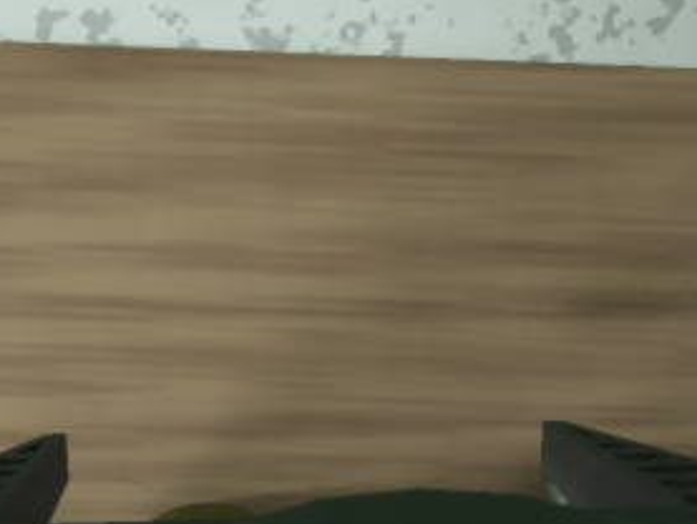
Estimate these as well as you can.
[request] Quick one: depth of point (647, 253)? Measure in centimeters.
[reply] Somewhere near 21.3 centimeters.
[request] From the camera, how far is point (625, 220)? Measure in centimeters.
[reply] Around 21.1 centimeters.
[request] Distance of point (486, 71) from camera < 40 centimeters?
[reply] yes
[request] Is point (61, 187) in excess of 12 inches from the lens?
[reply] no
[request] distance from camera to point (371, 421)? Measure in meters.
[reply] About 0.213 meters from the camera.
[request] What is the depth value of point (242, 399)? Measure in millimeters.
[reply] About 207 millimeters from the camera.
